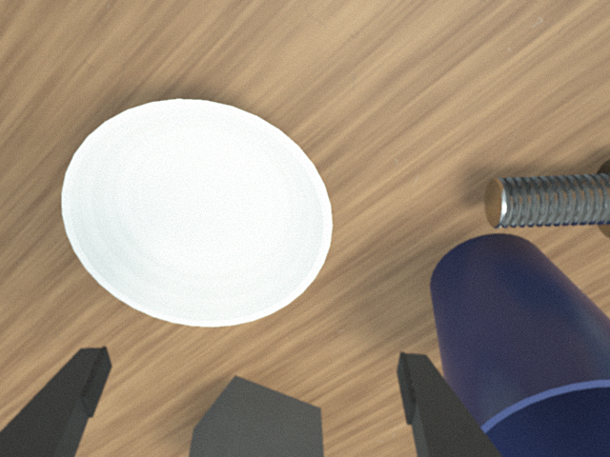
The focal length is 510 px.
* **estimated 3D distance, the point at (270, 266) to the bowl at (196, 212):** 38 millimeters
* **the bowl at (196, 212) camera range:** 210 millimeters
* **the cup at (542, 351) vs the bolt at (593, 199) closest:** the cup
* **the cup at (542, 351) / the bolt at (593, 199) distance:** 65 millimeters
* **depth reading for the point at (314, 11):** 173 millimeters
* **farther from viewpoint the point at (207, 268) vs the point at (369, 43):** the point at (207, 268)
